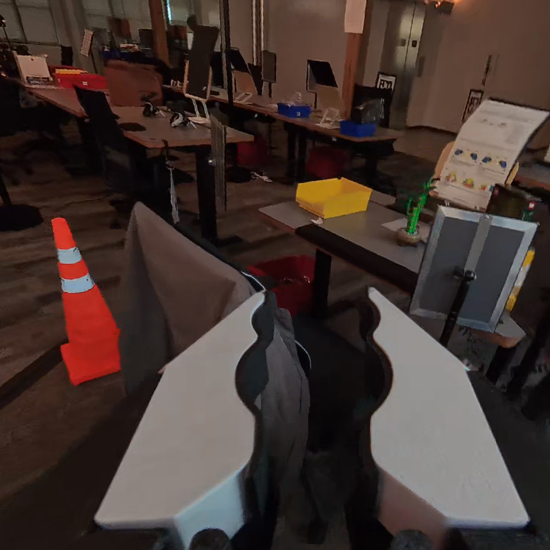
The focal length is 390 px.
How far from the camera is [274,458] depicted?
801 mm

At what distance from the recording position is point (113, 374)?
1885 millimetres

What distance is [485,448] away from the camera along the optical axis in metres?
0.066

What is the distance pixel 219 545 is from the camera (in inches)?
2.19

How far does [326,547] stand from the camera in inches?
44.77

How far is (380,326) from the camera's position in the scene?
107mm

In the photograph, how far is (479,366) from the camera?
1946 millimetres

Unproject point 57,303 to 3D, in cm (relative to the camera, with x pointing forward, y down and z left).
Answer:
(243.0, 20.2, 123.7)

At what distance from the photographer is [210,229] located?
308.3 cm

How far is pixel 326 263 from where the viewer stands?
2.150m
